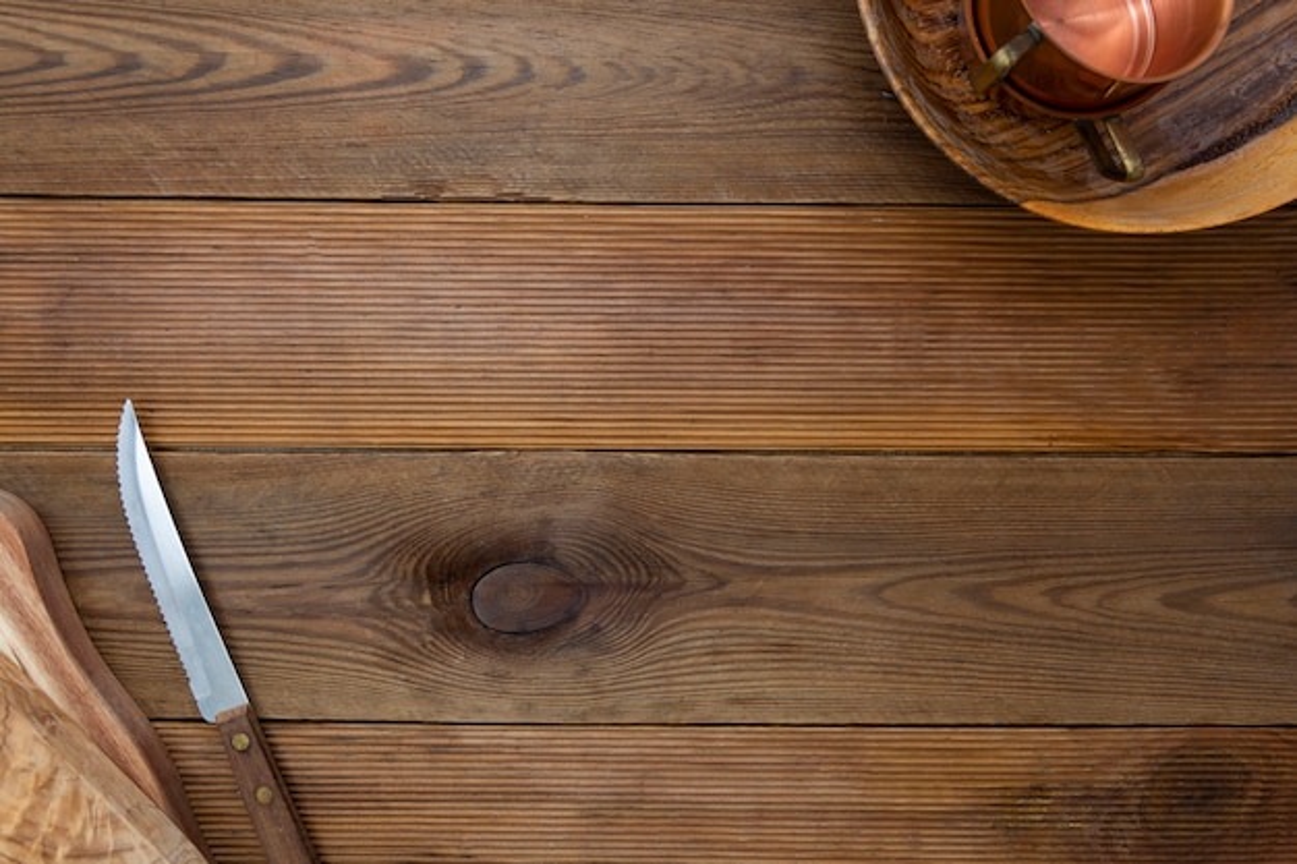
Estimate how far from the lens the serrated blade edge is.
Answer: 69.7 cm
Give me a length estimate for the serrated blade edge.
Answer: 11.5 cm
